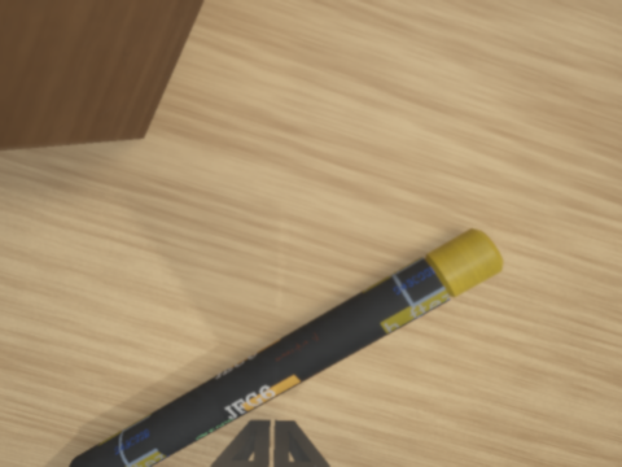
what is distance of the spot at pixel (341, 252) to the camera
[cm] -> 8.5 cm
Guess how far the pen at (302, 353) is from the lens. [cm] -> 8.0 cm
what depth is the spot at pixel (241, 343) at
[cm] -> 8.9 cm
depth of the spot at pixel (341, 84)
[cm] -> 7.7 cm
